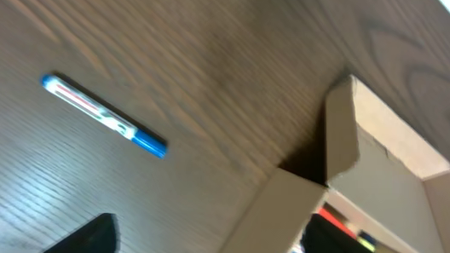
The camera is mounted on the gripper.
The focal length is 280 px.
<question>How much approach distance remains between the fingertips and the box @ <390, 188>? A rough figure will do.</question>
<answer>about 7 inches</answer>
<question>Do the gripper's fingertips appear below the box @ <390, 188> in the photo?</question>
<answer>yes</answer>
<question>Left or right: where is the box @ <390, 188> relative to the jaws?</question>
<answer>right</answer>
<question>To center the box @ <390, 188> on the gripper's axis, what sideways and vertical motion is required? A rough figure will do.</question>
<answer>8 inches right, 5 inches down</answer>
